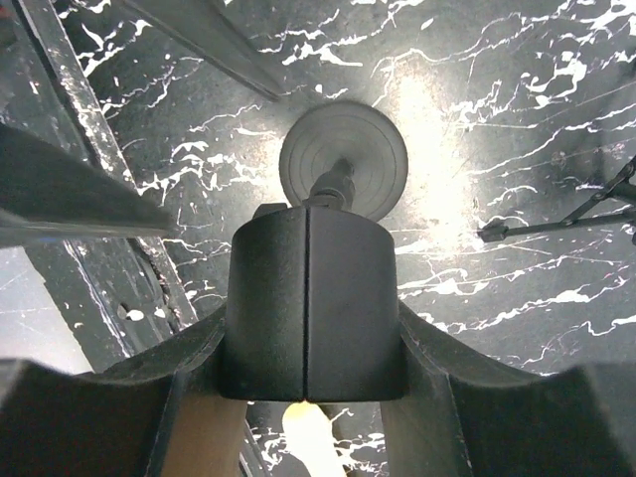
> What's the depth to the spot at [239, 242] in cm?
The camera is 10.4cm from the spot at [239, 242].
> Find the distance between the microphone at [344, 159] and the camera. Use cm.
That's 32.4cm.
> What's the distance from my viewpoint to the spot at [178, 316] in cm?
About 42.1cm.
